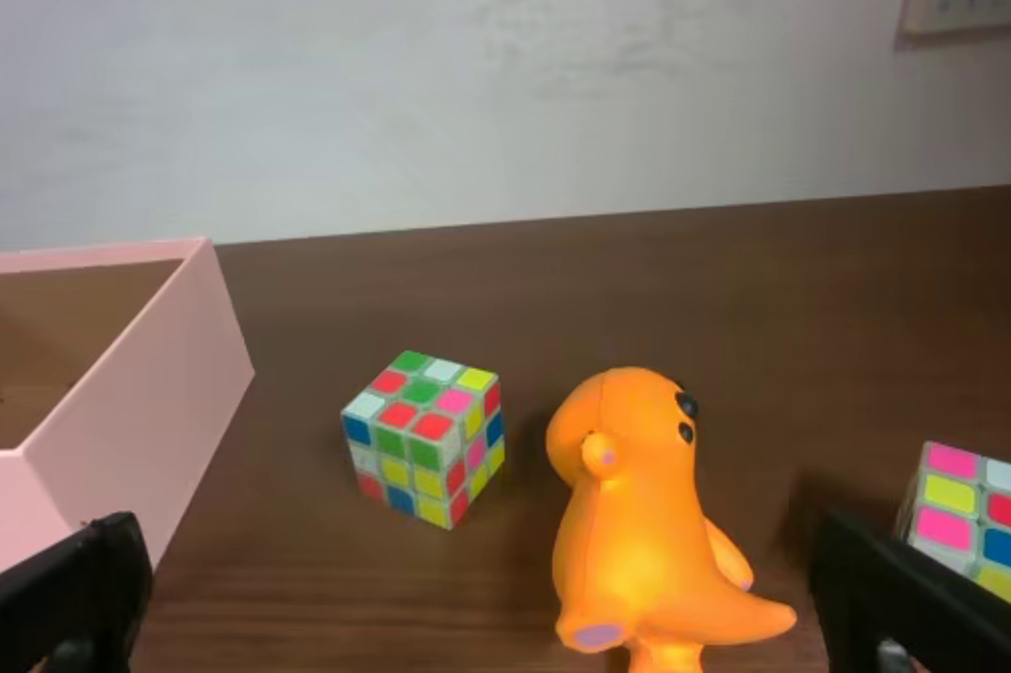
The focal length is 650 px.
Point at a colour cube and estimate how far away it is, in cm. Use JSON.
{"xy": [421, 419], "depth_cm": 29.8}
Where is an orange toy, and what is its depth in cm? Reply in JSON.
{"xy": [653, 575], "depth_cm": 22.0}
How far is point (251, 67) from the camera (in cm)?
56.1
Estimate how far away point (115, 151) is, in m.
0.601
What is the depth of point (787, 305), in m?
0.449
